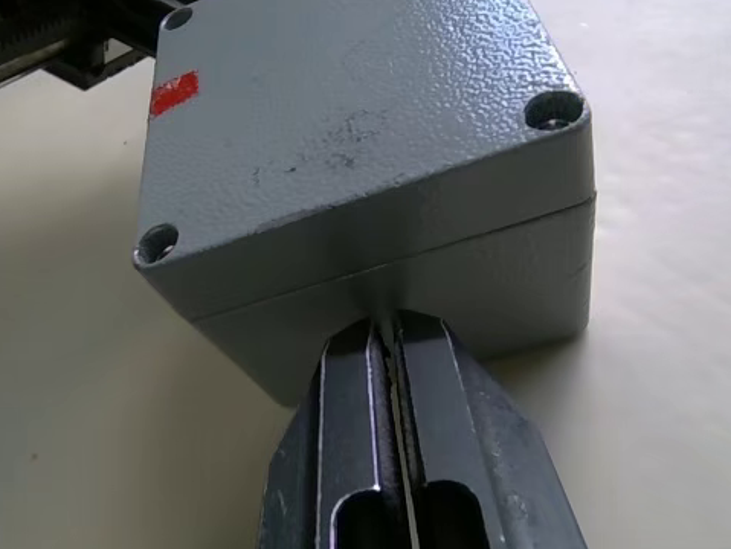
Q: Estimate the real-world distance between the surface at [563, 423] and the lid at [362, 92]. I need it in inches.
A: Looks like 2.8 inches.
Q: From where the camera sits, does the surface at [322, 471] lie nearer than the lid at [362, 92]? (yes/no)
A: yes
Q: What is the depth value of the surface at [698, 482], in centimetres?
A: It's roughly 10.2 centimetres from the lens.
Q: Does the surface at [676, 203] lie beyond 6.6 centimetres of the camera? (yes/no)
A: yes
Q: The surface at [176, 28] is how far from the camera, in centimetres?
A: Close to 13.1 centimetres.
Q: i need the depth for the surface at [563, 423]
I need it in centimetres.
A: Estimated at 11.5 centimetres.
